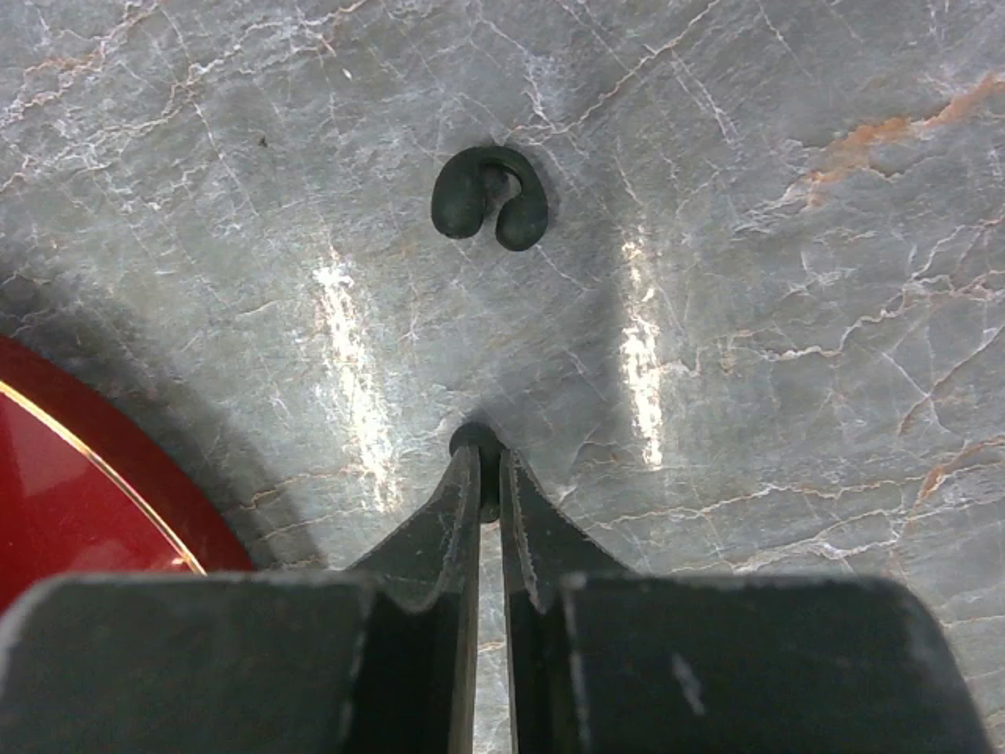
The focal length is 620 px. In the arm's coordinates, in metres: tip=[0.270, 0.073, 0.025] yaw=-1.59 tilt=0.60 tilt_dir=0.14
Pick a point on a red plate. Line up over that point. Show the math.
Red plate: at (91, 495)
Going straight down, the gripper lands at: (498, 439)
Offset right in the picture ≈ -0.119 m
Offset up in the picture ≈ -0.020 m
Picture right, in the arm's axes = (cos(yaw), sin(yaw)) = (cos(-1.59), sin(-1.59)) = (-0.019, -1.000)
Picture up, in the arm's axes = (-sin(yaw), cos(yaw)) = (1.000, -0.019)
Move = offset right × picture right + offset up × picture up = -0.119 × (-0.019, -1.000) + (-0.020) × (1.000, -0.019) = (-0.018, 0.119) m
Goal = tip + move = (0.270, 0.073) + (-0.018, 0.119) = (0.252, 0.192) m
Length of the move = √((-0.018)² + 0.119²) = 0.120 m
Lined up to begin with (within 0.02 m)? 0.120 ≥ 0.02, so no
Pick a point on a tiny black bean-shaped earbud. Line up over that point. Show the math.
Tiny black bean-shaped earbud: at (459, 192)
Going straight down, the gripper lands at: (498, 439)
Offset right in the picture ≈ -0.007 m
Offset up in the picture ≈ 0.063 m
Picture right, in the arm's axes = (cos(yaw), sin(yaw)) = (cos(-1.59), sin(-1.59)) = (-0.019, -1.000)
Picture up, in the arm's axes = (-sin(yaw), cos(yaw)) = (1.000, -0.019)
Move = offset right × picture right + offset up × picture up = -0.007 × (-0.019, -1.000) + 0.063 × (1.000, -0.019) = (0.063, 0.006) m
Goal = tip + move = (0.270, 0.073) + (0.063, 0.006) = (0.333, 0.079) m
Length of the move = √(0.063² + 0.006²) = 0.063 m
Lined up to begin with (within 0.02 m)? 0.063 ≥ 0.02, so no
